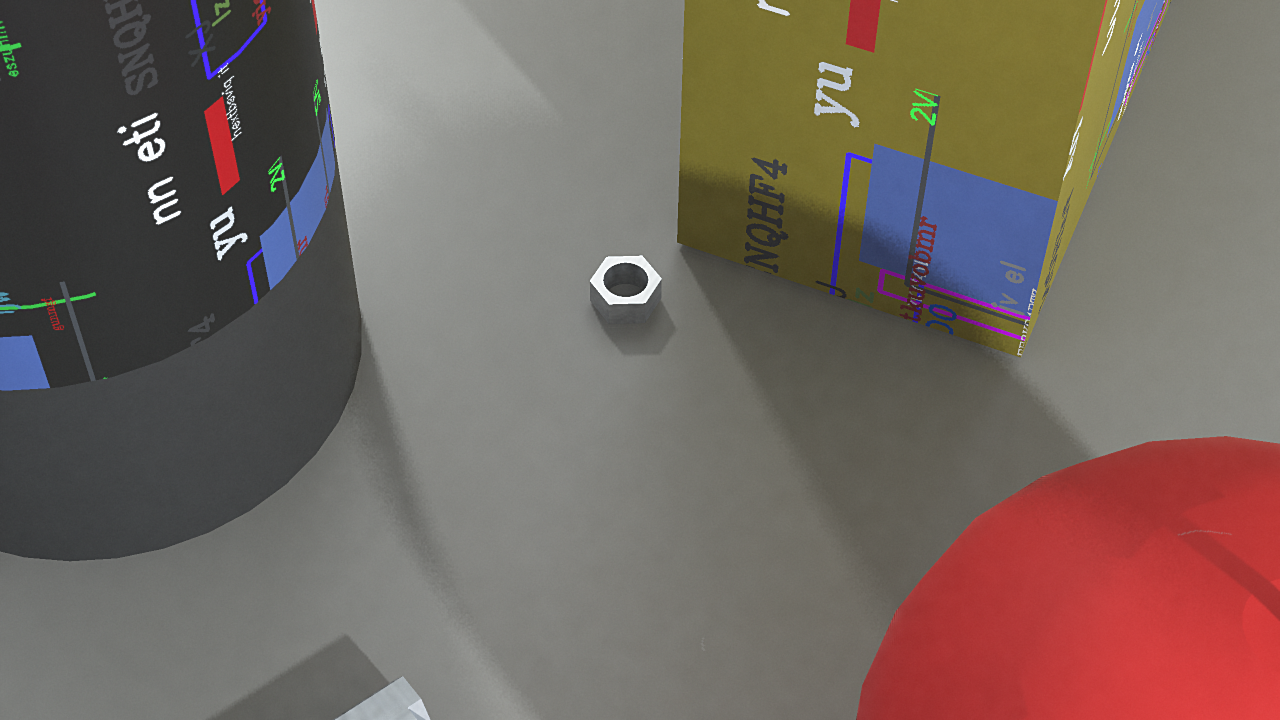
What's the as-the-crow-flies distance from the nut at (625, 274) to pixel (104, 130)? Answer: 10.9 centimeters.
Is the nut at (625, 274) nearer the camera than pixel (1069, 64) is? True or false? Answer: False.
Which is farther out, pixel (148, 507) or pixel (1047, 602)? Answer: Pixel (148, 507).
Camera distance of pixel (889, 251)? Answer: 32.0 centimeters.
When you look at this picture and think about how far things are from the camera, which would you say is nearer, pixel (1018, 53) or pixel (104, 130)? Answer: Pixel (104, 130).
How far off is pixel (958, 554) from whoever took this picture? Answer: 23.6 centimeters.
